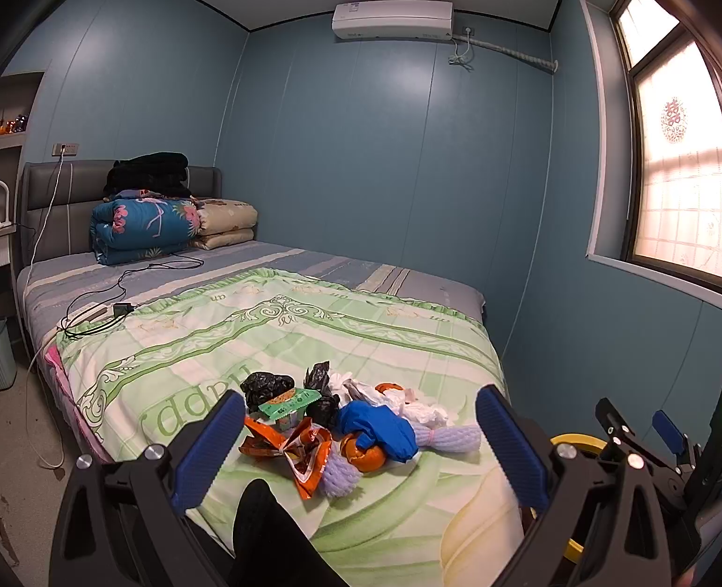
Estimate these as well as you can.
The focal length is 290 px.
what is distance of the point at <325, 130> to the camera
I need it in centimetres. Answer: around 188.7 centimetres
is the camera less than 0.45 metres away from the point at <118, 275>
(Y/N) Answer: N
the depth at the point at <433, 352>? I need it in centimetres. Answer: around 66.1 centimetres
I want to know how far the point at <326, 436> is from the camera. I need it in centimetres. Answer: around 30.4 centimetres
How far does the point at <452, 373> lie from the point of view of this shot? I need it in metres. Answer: around 0.572 metres
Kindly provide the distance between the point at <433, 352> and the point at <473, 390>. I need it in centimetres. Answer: around 16.1 centimetres
